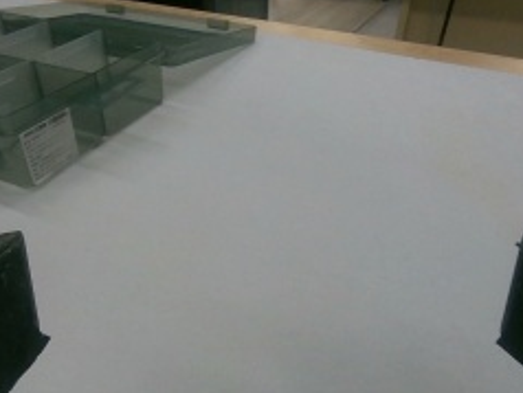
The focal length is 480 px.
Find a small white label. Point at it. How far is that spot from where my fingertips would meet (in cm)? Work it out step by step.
Where the fingertips would meet: at (272, 284), depth ≈ 11.2 cm
Small white label: at (49, 141), depth ≈ 24.7 cm
Forward = object depth - fingertip depth = 24.7 - 11.2 = 13.5 cm
Right of the fingertips ≈ -10.5 cm
Down from the fingertips ≈ -6.6 cm
Total distance = √(forward² + right² + down²) = √(13.5² + (-10.5)² + (-6.6)²) = 18.3 cm
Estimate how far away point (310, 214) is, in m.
0.233
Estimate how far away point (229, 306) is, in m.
0.189
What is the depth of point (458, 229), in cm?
22.2
